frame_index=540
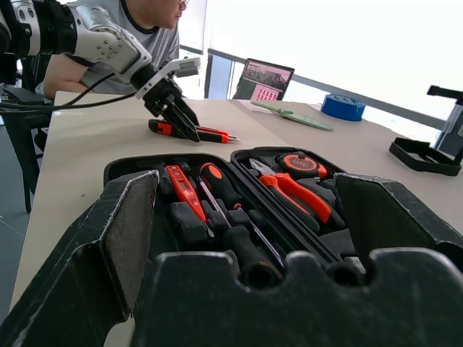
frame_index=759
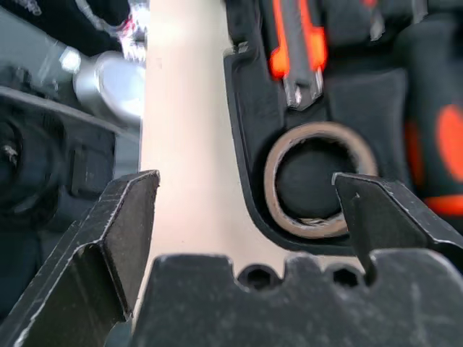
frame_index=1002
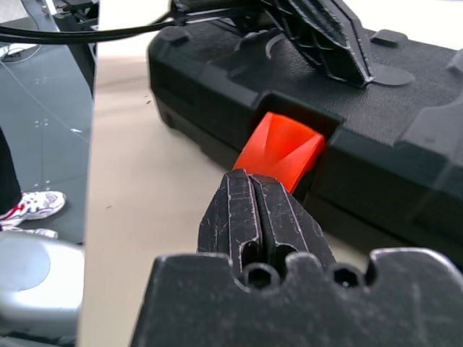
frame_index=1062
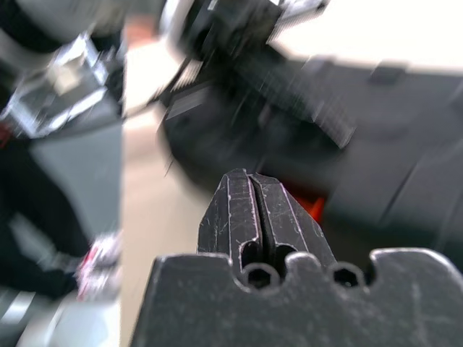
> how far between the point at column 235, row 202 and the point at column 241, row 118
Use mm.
111 mm.
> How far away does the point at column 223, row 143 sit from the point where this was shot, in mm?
168 mm.
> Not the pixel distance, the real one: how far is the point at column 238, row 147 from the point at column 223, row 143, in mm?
10 mm.
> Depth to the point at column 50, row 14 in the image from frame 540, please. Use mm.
323 mm.
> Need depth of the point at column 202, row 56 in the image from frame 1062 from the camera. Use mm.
170 mm.
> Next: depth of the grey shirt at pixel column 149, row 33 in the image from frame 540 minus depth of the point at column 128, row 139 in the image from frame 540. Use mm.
419 mm.
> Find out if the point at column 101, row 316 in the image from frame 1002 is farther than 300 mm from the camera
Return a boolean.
False
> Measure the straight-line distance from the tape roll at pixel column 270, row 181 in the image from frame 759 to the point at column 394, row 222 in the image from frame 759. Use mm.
67 mm.
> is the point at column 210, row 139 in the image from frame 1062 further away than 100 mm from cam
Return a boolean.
True
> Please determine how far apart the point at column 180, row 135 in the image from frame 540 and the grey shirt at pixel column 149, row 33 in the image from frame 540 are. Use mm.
557 mm.
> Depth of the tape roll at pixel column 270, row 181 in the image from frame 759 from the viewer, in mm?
134 mm.
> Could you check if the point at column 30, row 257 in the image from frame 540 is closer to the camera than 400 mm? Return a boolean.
True
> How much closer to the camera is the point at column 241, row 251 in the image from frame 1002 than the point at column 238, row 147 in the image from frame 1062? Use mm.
102 mm.
